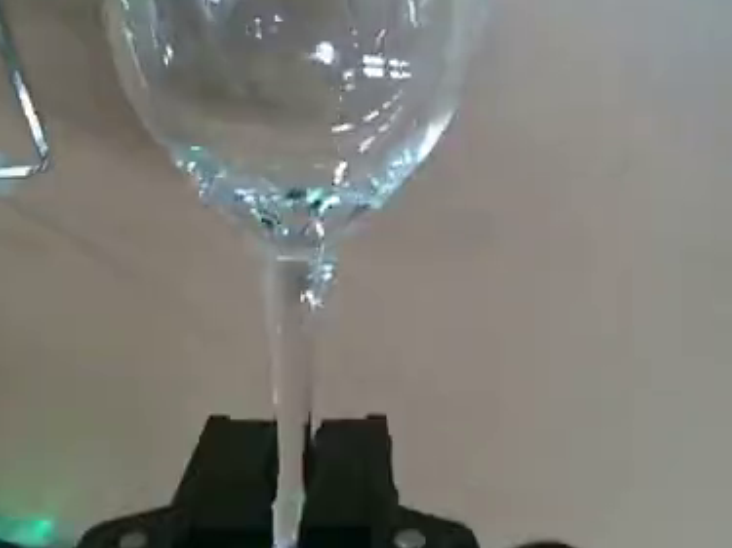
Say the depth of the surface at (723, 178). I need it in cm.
Depth: 39.7 cm.

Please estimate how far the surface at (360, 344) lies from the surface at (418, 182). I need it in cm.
Somewhere around 12.3 cm.

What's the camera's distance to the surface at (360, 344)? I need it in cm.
48.9 cm.

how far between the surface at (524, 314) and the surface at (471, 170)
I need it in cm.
The distance is about 10.2 cm.

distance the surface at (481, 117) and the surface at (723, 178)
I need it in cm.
Just about 13.1 cm.

